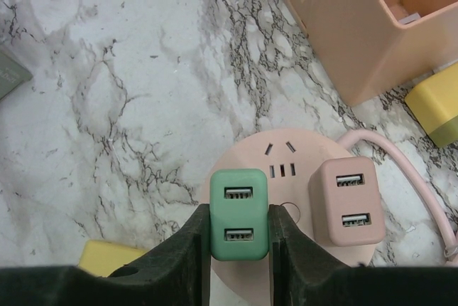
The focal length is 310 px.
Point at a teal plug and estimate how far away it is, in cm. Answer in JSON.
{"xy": [238, 185], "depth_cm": 13.5}
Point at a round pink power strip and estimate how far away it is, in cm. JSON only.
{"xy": [287, 152], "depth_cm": 18.5}
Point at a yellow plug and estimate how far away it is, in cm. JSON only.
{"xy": [452, 102], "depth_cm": 19.7}
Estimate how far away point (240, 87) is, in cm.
23.1
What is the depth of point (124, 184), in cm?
21.7
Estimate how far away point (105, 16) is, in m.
0.246
